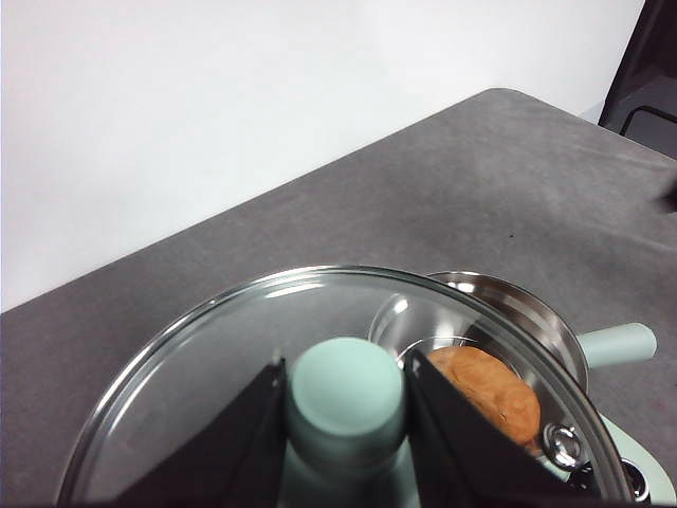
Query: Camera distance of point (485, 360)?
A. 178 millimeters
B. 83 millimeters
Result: A. 178 millimeters
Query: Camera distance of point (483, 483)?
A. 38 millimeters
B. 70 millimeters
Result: B. 70 millimeters
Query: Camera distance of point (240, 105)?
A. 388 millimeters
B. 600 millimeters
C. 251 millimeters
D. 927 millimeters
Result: B. 600 millimeters
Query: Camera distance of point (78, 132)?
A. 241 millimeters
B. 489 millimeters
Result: B. 489 millimeters
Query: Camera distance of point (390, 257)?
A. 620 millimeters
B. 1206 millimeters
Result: A. 620 millimeters
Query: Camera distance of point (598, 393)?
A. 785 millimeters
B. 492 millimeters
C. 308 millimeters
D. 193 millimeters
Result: B. 492 millimeters
